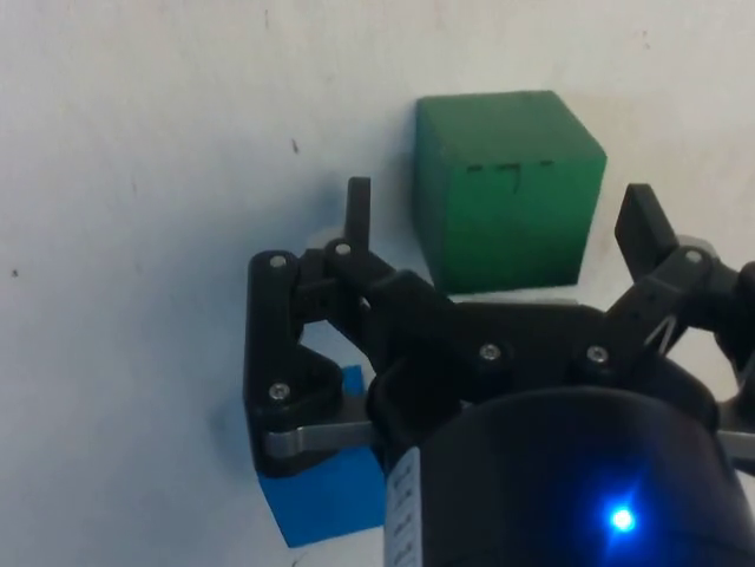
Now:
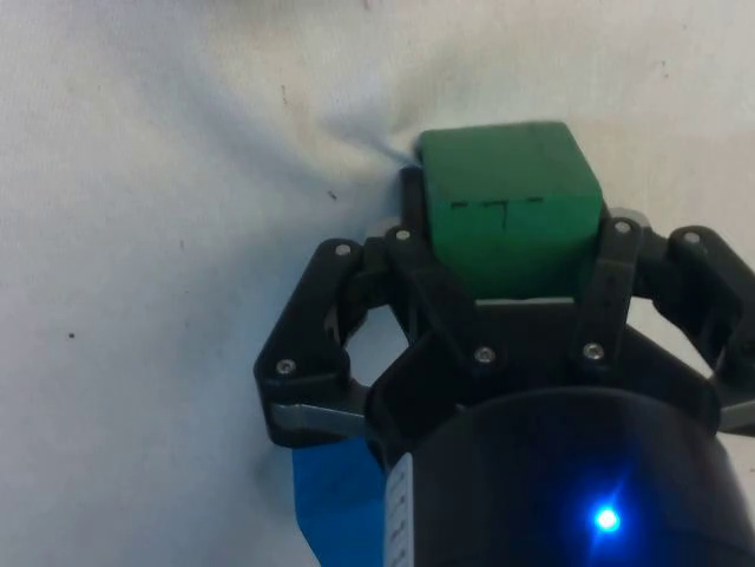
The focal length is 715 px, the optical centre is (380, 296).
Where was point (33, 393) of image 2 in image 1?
out of view
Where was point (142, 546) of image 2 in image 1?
[88, 500]
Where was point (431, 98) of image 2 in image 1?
[420, 51]
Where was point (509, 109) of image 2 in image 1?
[495, 69]
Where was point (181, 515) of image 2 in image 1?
[131, 469]
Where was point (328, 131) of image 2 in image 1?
[314, 77]
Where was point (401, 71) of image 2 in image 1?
[393, 20]
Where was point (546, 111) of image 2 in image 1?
[532, 75]
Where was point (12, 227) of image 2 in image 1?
out of view
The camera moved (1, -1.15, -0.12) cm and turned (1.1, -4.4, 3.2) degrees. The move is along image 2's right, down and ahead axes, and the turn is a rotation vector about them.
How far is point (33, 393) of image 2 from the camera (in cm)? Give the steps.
In image 1: out of view, so can't triangulate
Depth by eye ≈ 28.7 cm
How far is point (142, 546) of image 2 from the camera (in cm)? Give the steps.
In image 1: (88, 500)
Lens distortion: small
Without the rotation = (88, 500) rotated by (-1.1, 4.4, -3.2) degrees = (161, 523)
Parallax in y = 523 - 546 = -23 px
Pixels from centre = 523 - 296 = 227 px
Depth = (focal length · move down - pixels from centre · move ahead) / parallax = (715 · (-1.15) - 227 · (-0.12)) / (-23) = (-822.25 - (-27.24)) / (-23) = -795.01 / (-23) = 34.6 cm
